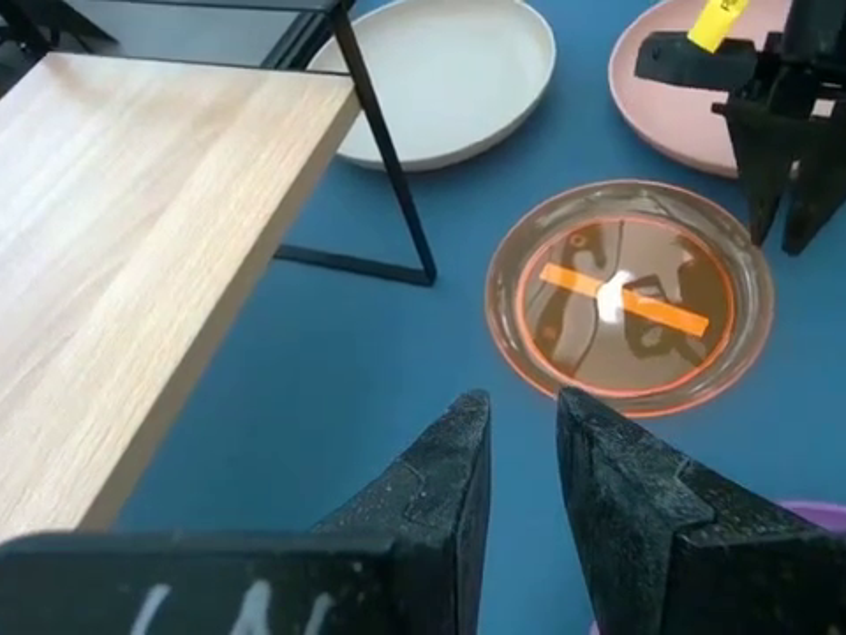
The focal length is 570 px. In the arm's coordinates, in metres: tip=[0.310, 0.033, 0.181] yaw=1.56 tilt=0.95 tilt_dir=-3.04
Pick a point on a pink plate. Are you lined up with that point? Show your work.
Pink plate: at (667, 112)
Going straight down, the gripper lands at: (556, 587)
Error right in the image ≈ 0.101 m
Error up in the image ≈ 0.295 m
Image right, in the arm's axes = (cos(yaw), sin(yaw)) = (cos(1.56), sin(1.56)) = (0.011, 1.000)
Image up, in the arm's axes = (-sin(yaw), cos(yaw)) = (-1.000, 0.011)
Move = error right * image right + error up * image up = 0.101 * (0.011, 1.000) + 0.295 * (-1.000, 0.011) = (-0.294, 0.104) m
New position = tip + move = (0.310, 0.033) + (-0.294, 0.104) = (0.016, 0.137) m
Distance to move = sqrt((-0.294)^2 + 0.104^2) = 0.312 m
Lined up (within 0.02 m)? 0.312 >= 0.02, so no
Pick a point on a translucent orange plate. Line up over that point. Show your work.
Translucent orange plate: at (631, 288)
Going straight down, the gripper lands at: (556, 587)
Error right in the image ≈ 0.056 m
Error up in the image ≈ 0.157 m
Image right, in the arm's axes = (cos(yaw), sin(yaw)) = (cos(1.56), sin(1.56)) = (0.011, 1.000)
Image up, in the arm's axes = (-sin(yaw), cos(yaw)) = (-1.000, 0.011)
Move = error right * image right + error up * image up = 0.056 * (0.011, 1.000) + 0.157 * (-1.000, 0.011) = (-0.156, 0.058) m
New position = tip + move = (0.310, 0.033) + (-0.156, 0.058) = (0.154, 0.091) m
Distance to move = sqrt((-0.156)^2 + 0.058^2) = 0.166 m
Lined up already (within 0.02 m)? 0.166 >= 0.02, so no
